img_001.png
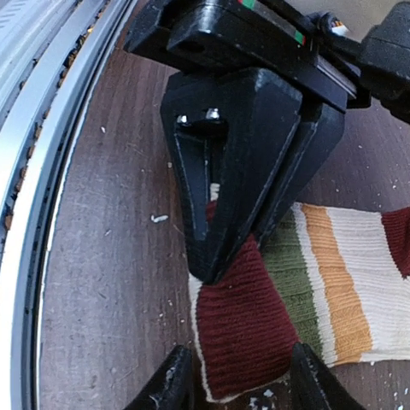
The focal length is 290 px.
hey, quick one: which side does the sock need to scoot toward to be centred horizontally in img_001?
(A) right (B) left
(B)

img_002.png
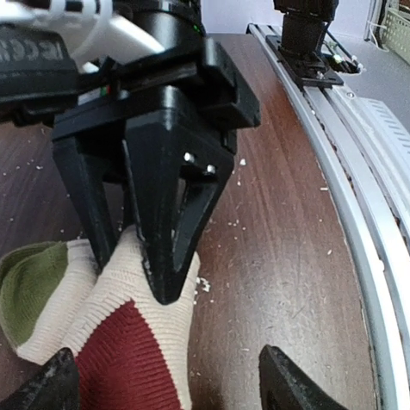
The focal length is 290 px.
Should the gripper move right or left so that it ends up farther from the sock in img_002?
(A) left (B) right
(B)

